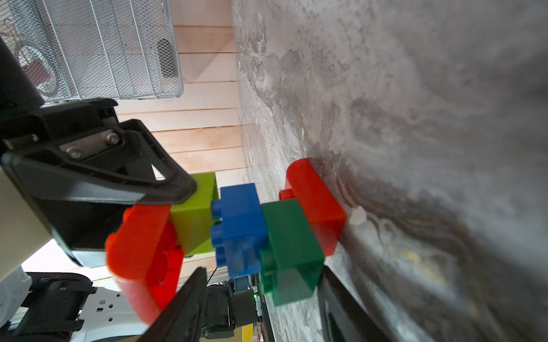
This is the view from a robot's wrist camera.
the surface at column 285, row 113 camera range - 156 mm
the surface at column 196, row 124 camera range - 552 mm
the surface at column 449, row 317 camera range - 50 mm
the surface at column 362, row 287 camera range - 84 mm
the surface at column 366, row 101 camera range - 69 mm
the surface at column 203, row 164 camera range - 604 mm
